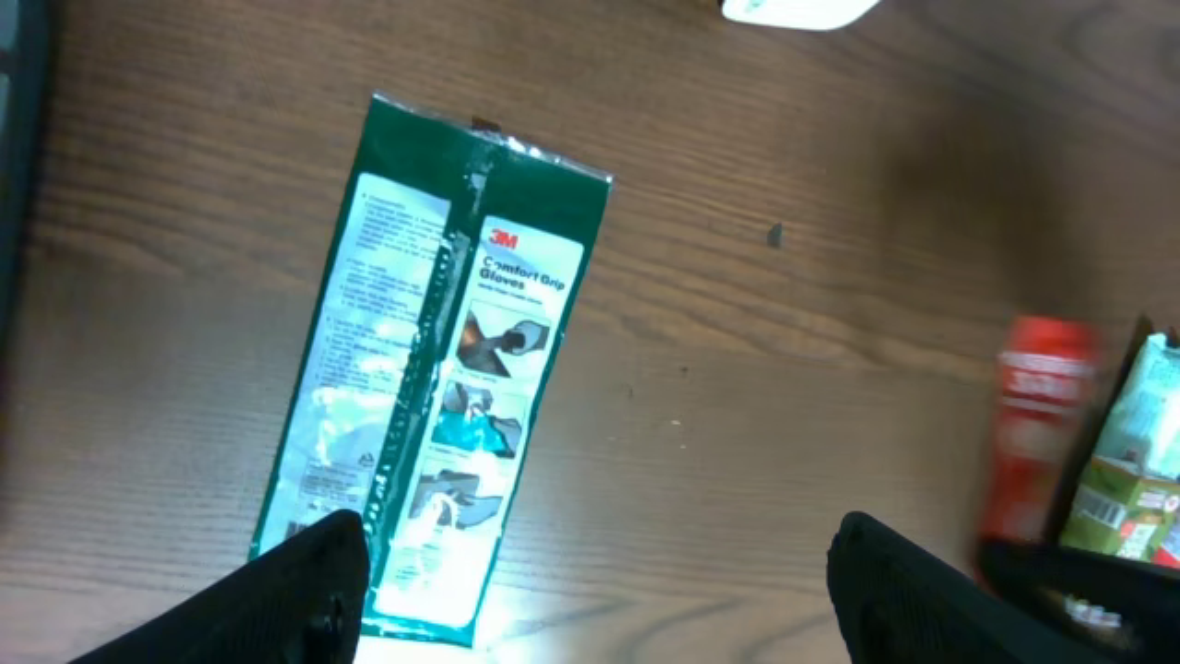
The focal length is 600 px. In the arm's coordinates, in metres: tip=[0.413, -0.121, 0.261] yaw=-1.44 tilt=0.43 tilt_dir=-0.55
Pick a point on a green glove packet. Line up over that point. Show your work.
Green glove packet: pixel (443, 369)
Where the gripper would land: (469, 335)
Offset right in the image: about -0.015 m
Offset up in the image: about -0.019 m
Image right, in the arm's axes = (cos(yaw), sin(yaw)) = (cos(-1.44), sin(-1.44)) = (0.130, -0.991)
Image up, in the arm's axes = (-sin(yaw), cos(yaw)) = (0.991, 0.130)
Move = offset right * image right + offset up * image up = -0.015 * (0.130, -0.991) + (-0.019) * (0.991, 0.130) = (-0.021, 0.012) m
Target = tip + move = (0.413, -0.121) + (-0.021, 0.012) = (0.392, -0.109) m
Distance to move = sqrt((-0.021)^2 + 0.012^2) = 0.024 m
Lined up before moving (within 0.02 m)? 0.024 >= 0.02, so no
